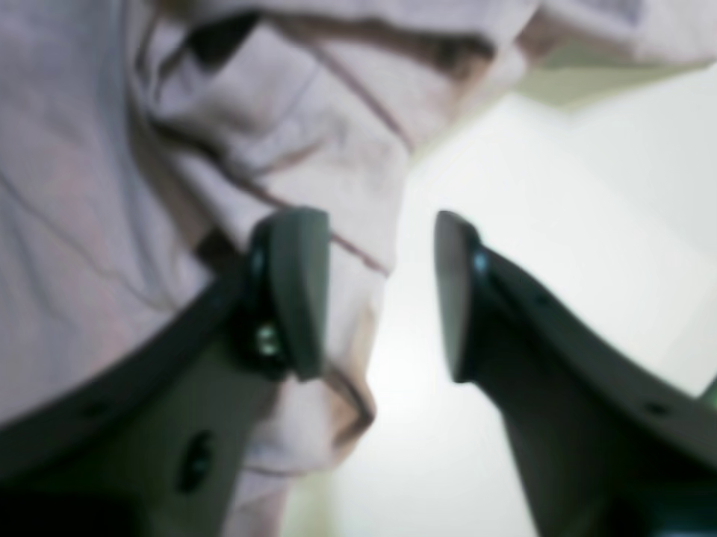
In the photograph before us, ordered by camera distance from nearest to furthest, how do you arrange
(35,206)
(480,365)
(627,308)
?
1. (480,365)
2. (35,206)
3. (627,308)

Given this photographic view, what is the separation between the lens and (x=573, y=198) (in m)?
0.226

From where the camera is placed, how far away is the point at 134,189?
141mm

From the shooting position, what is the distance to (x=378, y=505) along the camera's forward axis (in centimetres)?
22.8

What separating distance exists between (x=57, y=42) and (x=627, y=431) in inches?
6.67

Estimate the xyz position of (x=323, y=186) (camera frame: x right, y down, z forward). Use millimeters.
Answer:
(-12, -29, 144)

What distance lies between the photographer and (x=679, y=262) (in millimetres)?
288

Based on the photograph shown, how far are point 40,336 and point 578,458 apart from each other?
6.39 inches

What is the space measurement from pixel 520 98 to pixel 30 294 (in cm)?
21.4

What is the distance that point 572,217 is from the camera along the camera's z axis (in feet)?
0.754

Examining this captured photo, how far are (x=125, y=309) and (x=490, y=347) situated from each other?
126 millimetres

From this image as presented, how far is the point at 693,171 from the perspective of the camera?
10.50 inches

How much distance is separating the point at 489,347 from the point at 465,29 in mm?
102

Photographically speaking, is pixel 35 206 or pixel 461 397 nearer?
pixel 35 206

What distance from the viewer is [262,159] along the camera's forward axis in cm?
13.1

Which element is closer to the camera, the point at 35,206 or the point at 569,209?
the point at 35,206

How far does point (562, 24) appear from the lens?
163mm

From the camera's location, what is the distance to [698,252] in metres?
0.296

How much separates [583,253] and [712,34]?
0.144 meters

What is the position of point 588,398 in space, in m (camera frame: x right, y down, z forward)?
(0.034, 0.019, 0.058)

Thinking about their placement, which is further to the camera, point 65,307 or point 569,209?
point 569,209

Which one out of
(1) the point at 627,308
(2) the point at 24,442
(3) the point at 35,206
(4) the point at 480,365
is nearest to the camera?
(2) the point at 24,442

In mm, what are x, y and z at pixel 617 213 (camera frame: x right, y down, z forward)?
(161, -34, 245)
